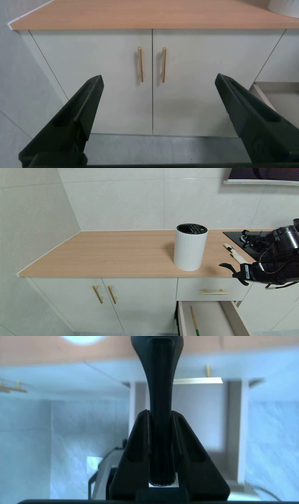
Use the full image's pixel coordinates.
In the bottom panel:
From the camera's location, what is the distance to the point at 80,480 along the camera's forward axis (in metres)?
1.22

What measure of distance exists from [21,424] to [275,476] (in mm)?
1661

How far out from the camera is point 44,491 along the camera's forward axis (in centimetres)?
122.9

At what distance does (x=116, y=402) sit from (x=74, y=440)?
46.8 centimetres

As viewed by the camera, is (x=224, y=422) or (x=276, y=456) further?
(x=276, y=456)

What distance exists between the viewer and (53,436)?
1.26m

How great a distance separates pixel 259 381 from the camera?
1.511 feet

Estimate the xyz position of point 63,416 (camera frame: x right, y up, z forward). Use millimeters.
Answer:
(-698, 21, 1254)

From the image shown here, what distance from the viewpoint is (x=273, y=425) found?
35.41 inches

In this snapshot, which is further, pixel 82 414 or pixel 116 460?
pixel 82 414

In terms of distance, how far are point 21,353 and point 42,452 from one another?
110.7cm

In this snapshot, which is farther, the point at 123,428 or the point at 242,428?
the point at 123,428

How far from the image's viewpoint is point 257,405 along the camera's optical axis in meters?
0.92

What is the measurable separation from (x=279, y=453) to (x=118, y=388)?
39.23 inches

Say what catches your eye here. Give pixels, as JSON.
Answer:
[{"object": "slim black utensil", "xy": [159, 391]}]

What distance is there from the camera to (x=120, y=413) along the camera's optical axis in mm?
1167

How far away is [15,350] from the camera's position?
1.043ft

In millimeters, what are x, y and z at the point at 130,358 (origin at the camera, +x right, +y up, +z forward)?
(-34, 115, 288)
